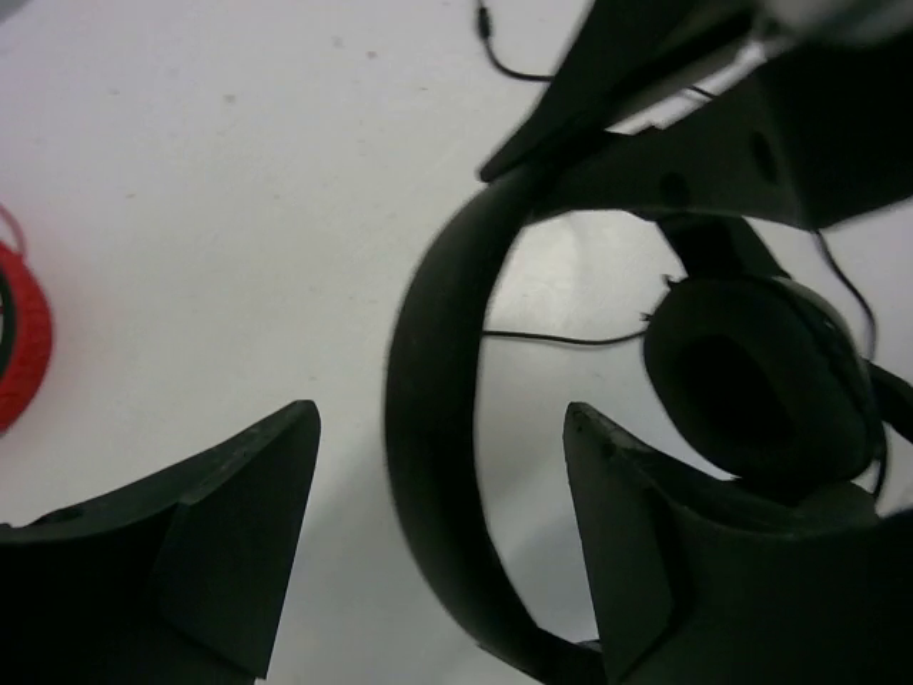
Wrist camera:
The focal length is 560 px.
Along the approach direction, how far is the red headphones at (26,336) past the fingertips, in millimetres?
about 138mm

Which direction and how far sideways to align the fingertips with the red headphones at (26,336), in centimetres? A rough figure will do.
26cm to the left

